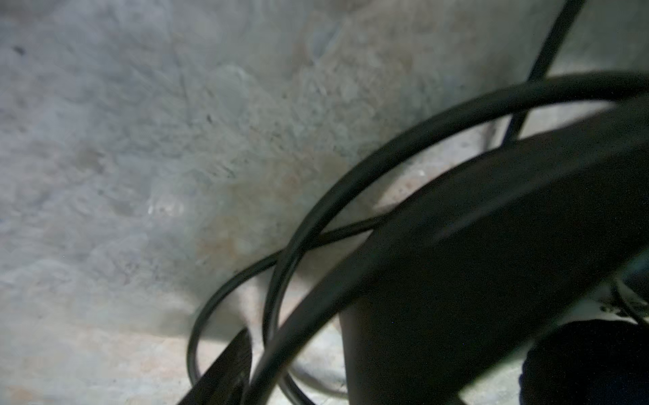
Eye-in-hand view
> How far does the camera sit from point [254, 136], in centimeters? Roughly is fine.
Close to 6 cm.
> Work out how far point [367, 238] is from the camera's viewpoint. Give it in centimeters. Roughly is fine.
The camera is 8 cm from point [367, 238].
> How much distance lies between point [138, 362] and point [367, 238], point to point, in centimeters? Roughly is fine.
10 cm
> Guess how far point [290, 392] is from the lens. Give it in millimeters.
Somewhere near 111 mm.
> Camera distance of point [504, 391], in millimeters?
About 166 mm from the camera.
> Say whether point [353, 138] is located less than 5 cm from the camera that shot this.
no
